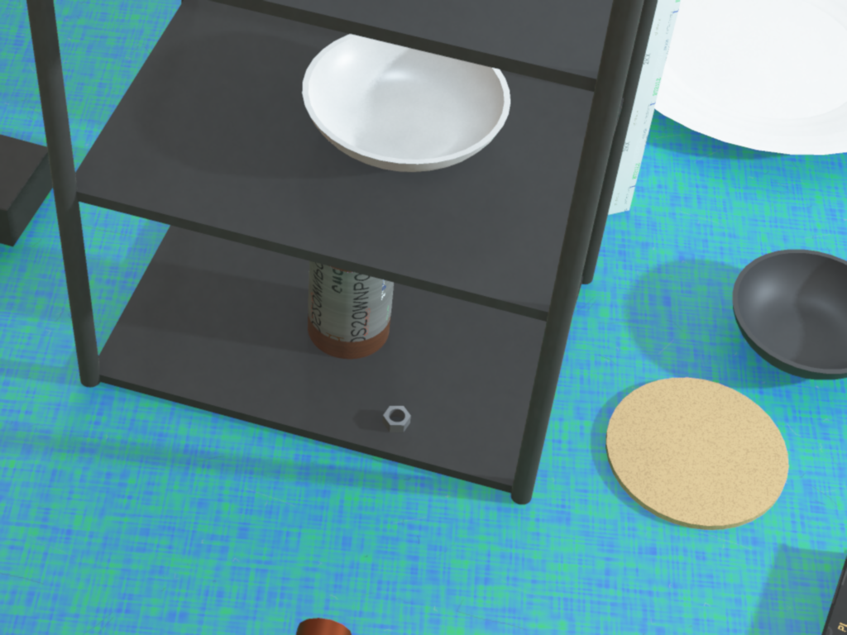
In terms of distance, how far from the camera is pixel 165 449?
2.703ft

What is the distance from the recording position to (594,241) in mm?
898

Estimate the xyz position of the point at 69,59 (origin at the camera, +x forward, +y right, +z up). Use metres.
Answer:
(1.022, -0.232, 0.168)

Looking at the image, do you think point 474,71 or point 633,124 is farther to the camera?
point 633,124

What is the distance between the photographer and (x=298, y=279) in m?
0.90

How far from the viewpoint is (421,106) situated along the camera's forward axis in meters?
0.79

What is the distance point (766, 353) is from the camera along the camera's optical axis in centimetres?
86.6

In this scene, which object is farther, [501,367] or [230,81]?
[501,367]

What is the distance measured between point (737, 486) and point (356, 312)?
0.22m

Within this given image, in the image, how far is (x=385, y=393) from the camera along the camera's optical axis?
85.1cm

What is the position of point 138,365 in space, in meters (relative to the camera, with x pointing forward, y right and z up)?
(0.851, -0.155, -0.026)

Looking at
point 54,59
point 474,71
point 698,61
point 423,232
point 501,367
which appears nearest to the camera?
point 54,59

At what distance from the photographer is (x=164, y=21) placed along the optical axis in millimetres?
1055

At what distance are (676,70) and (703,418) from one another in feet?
0.97

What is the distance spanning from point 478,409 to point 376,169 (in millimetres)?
157

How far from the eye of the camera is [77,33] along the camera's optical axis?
104.0cm

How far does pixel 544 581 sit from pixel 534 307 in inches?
6.16
